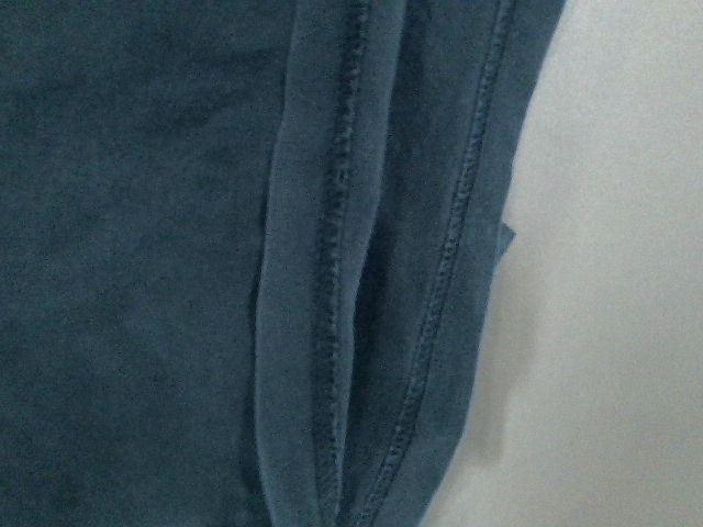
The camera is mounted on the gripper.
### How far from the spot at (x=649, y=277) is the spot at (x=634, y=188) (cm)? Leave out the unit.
3

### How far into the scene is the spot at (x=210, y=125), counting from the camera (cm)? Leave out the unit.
13

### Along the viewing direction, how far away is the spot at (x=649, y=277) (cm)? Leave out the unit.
17

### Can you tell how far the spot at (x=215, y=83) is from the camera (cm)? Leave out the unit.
13

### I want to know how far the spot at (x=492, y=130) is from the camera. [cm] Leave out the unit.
14

